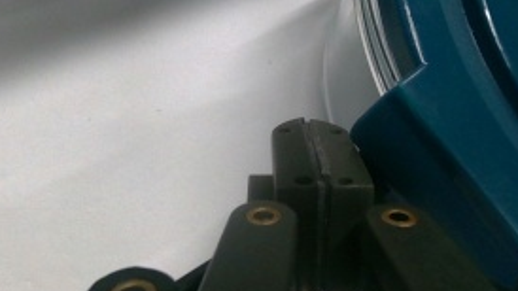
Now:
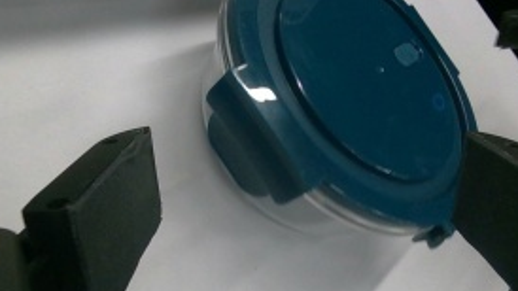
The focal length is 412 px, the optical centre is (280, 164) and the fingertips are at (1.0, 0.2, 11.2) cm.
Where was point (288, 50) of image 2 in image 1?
[486, 1]
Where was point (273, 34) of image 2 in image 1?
out of view
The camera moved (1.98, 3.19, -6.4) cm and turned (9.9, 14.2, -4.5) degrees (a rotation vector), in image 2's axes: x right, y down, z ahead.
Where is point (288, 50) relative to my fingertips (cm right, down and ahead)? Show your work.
Same point in image 1: (486, 1)
Lens distortion: small
With the camera's turn undone = (486, 1) rotated by (-9.9, -14.2, 4.5) degrees = (372, 100)
Shift in x = 372 − 288 = 84 px
Pixels from centre = 372 − 280 = 92 px
Depth = (focal length × move right − pixels from centre × move ahead) ÷ shift = (412 × 1.98 − 92 × (-6.4)) ÷ 84 = (815.76 − (-588.8)) ÷ 84 = 1404.56 ÷ 84 = 16.7 cm
Right of the camera = (x − centre x) × depth ÷ focal length = (288 − 280) × 16.7 ÷ 412 = 0.3 cm
Down from the camera = (y − centre y) × depth ÷ focal length = (50 − 164) × 16.7 ÷ 412 = -4.6 cm
From the fingertips = (right, down, depth) − fingertips = (0.3, -4.6, 16.7) − (1.0, 0.2, 11.2) = (-0.7, -4.8, 5.5) cm
Between the fingers? no
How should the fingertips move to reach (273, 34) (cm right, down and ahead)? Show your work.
Same point in image 1: out of view, so can't triangulate
Estimated depth ≈ 16.1 cm
Right of the camera = (x − centre x) × depth ÷ focal length = (273 − 280) × 16.1 ÷ 412 = -0.3 cm
Down from the camera = (y − centre y) × depth ÷ focal length = (34 − 164) × 16.1 ÷ 412 = -5.1 cm
From the fingertips = (right, down, depth) − fingertips = (-0.3, -5.1, 16.1) − (1.0, 0.2, 11.2) = (-1.3, -5.3, 4.9) cm
Between the fingers? no
